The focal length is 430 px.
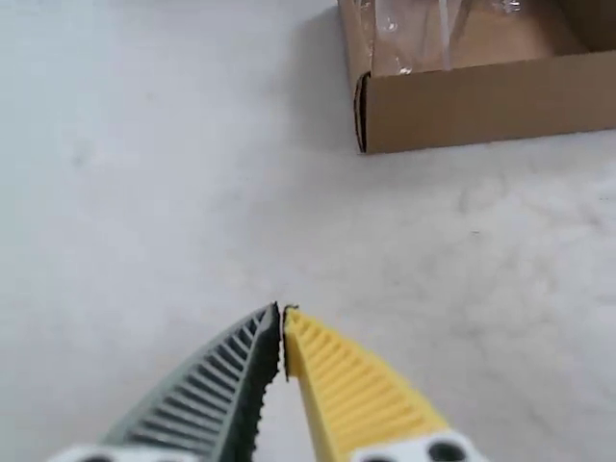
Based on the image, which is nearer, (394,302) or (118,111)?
(394,302)

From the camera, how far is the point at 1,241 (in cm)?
23.7

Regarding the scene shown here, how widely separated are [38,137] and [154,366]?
0.186 metres

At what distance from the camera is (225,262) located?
0.717ft

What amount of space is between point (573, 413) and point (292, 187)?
0.163 metres

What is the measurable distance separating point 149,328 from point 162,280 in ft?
0.083

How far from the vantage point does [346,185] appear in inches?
9.34

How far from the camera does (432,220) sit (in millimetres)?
218

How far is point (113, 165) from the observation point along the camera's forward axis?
26.6 centimetres

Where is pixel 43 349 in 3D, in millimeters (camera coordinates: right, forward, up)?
(-122, 201, -54)

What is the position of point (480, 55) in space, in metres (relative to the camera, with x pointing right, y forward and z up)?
(0.115, 0.293, 0.119)

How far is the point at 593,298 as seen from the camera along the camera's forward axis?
18.9 centimetres

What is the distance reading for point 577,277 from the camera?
19.4cm

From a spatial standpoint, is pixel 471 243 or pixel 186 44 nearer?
pixel 471 243

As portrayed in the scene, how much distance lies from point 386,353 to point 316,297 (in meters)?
0.040

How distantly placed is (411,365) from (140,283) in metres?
0.134

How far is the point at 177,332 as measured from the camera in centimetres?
19.9

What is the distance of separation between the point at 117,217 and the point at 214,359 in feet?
0.549

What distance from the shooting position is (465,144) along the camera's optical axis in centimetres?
24.2

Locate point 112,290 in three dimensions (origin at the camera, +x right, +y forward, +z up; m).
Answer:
(-0.097, 0.215, -0.029)

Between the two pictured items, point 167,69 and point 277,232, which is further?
point 167,69
